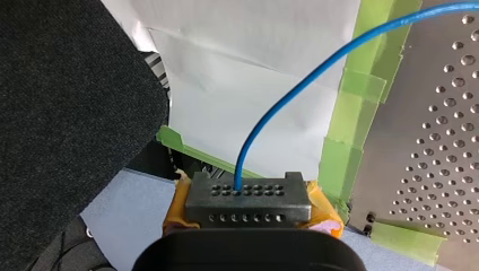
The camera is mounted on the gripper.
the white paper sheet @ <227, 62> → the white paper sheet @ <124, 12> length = 6.7 in.
